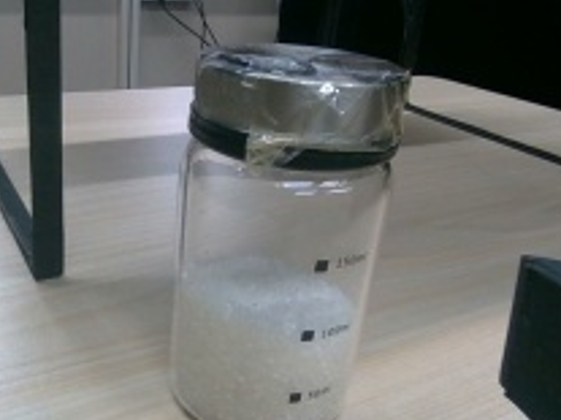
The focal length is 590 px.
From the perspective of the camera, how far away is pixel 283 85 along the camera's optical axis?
0.471 ft

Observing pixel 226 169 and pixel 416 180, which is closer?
pixel 226 169

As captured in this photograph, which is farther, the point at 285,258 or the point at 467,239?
the point at 467,239

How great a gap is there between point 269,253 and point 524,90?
120.9 cm

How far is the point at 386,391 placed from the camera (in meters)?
0.212

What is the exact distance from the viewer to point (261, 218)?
15.6cm

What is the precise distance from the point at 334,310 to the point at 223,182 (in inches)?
1.91

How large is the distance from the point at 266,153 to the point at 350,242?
35 millimetres

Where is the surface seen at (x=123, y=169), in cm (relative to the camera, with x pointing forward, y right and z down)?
(38.3, -10.5, -2.7)

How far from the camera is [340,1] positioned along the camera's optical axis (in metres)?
1.608

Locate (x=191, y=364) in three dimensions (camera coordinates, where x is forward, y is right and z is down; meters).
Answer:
(0.177, -0.028, 0.048)

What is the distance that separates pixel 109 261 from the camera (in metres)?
0.273

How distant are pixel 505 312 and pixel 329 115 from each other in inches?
6.69

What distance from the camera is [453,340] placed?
0.248 meters

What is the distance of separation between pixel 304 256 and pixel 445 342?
113mm

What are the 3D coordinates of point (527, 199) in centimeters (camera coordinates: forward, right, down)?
(41.9, 16.2, -0.7)

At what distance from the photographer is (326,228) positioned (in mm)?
159

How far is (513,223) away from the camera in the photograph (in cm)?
37.5

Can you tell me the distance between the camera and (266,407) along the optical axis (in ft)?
0.569

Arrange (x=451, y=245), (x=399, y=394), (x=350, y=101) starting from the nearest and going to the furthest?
(x=350, y=101), (x=399, y=394), (x=451, y=245)

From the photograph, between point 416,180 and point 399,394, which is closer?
point 399,394

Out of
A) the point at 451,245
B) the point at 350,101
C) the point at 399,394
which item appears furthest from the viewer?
the point at 451,245

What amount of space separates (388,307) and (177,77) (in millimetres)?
1528
